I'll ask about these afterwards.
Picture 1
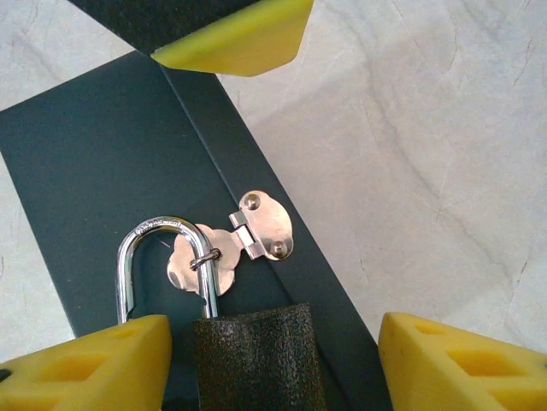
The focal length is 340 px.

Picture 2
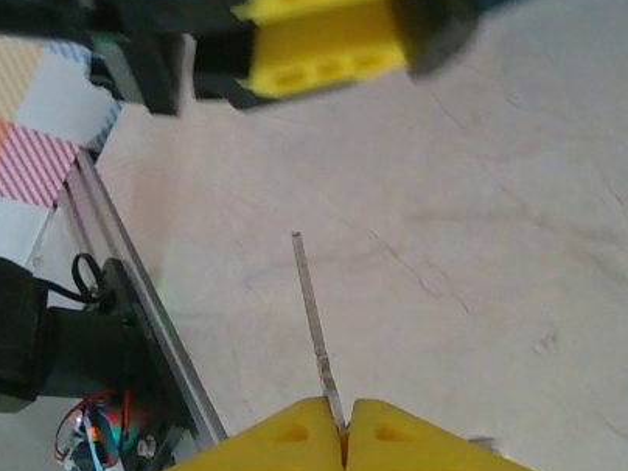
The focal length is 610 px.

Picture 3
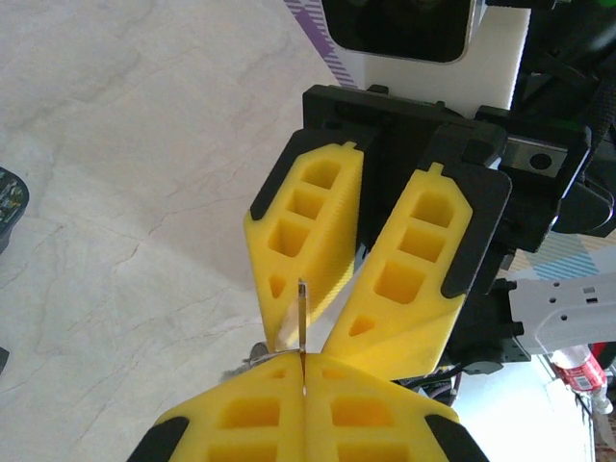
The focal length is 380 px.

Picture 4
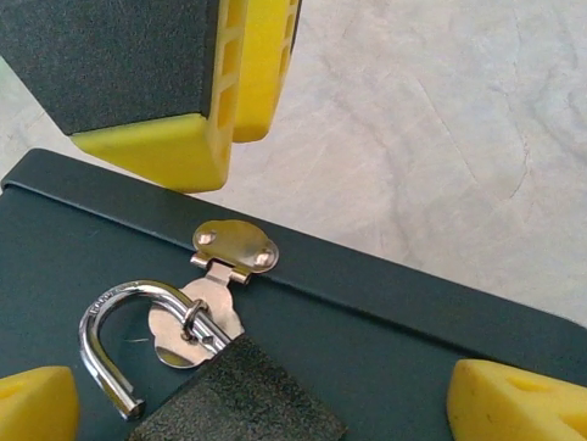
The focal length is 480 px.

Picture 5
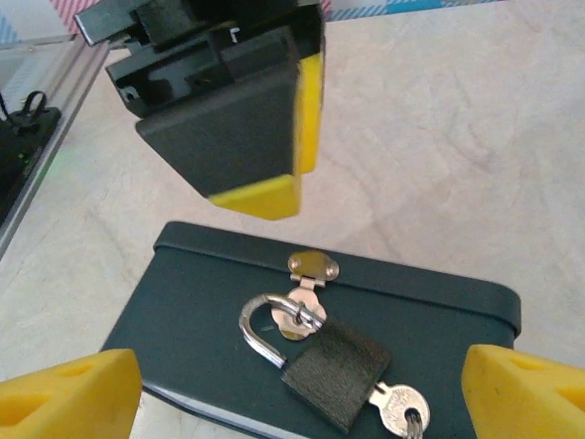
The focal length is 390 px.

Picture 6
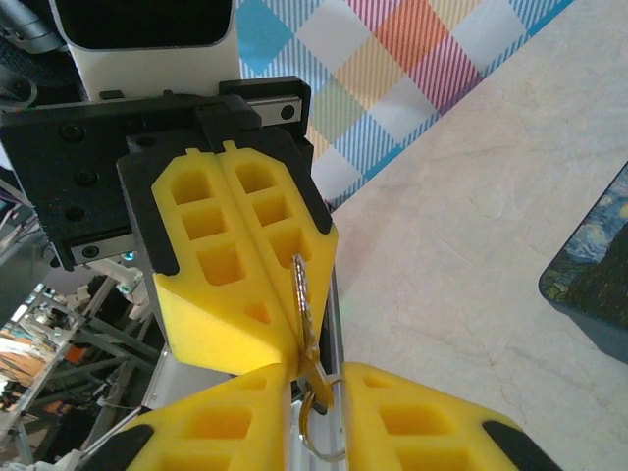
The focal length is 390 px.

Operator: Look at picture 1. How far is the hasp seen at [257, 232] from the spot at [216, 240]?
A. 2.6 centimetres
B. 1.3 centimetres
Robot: B
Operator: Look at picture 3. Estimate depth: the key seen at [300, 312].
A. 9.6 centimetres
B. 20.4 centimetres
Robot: A
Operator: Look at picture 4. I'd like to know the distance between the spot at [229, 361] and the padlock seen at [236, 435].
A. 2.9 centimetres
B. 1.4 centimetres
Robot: B
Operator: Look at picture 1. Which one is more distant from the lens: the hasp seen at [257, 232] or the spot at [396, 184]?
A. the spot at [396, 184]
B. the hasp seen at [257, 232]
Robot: A
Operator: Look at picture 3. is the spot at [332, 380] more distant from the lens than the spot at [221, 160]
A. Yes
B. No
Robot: B
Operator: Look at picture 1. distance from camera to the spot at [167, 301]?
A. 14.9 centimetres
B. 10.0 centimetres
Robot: B
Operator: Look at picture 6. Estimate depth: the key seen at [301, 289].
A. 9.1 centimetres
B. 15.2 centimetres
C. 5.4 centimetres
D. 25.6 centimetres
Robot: A
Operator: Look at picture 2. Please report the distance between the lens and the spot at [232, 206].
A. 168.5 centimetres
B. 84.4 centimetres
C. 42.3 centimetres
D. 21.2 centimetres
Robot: C
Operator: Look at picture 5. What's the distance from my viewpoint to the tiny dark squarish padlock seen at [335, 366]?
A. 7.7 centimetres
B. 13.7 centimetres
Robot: B
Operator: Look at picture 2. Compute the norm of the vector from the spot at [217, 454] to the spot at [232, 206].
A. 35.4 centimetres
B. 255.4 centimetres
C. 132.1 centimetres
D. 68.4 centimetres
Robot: A
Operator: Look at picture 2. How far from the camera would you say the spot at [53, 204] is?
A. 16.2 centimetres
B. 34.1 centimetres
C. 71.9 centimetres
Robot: C
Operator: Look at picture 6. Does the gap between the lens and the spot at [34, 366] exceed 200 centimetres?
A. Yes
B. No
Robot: A
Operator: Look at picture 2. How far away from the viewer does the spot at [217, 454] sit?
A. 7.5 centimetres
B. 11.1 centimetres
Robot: A
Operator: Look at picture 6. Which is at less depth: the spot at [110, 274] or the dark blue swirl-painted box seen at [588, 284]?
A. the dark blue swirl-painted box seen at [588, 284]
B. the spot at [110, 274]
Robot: A
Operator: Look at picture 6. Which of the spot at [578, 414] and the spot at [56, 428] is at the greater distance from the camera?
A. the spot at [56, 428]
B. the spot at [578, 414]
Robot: A
